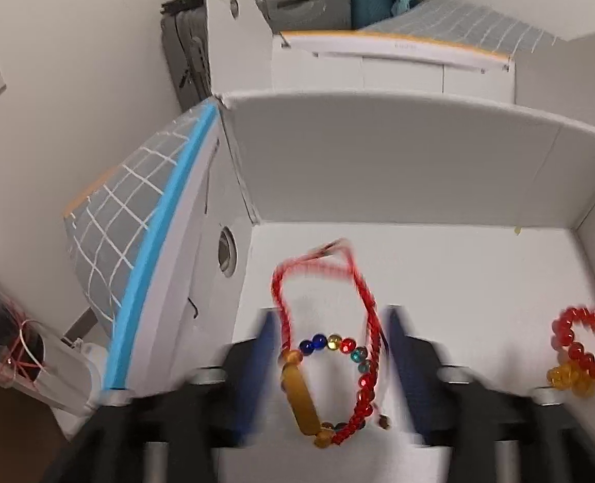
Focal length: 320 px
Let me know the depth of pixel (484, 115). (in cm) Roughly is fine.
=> 17 centimeters
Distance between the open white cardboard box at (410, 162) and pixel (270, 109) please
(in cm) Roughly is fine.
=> 10 centimeters
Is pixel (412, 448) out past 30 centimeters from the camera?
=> no
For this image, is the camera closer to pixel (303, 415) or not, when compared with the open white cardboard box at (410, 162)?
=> yes
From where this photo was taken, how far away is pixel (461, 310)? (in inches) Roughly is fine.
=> 8 inches
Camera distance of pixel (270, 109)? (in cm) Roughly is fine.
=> 18 centimeters
